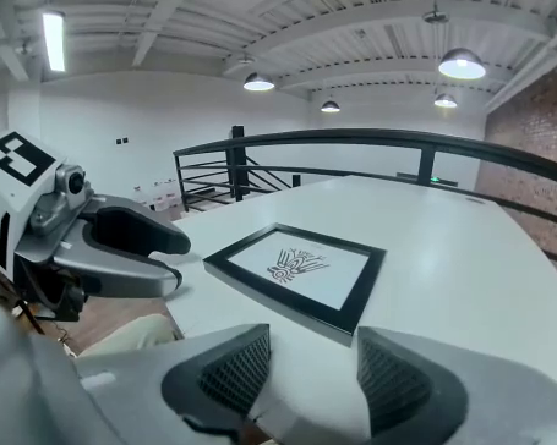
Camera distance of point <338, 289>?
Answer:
12.9cm
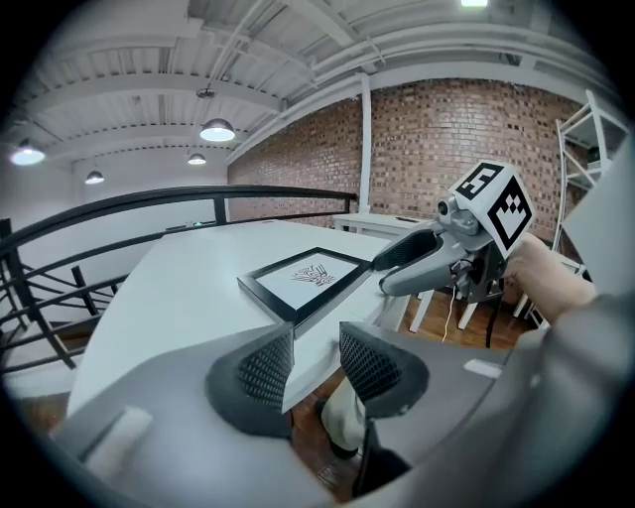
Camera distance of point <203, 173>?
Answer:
417.8cm
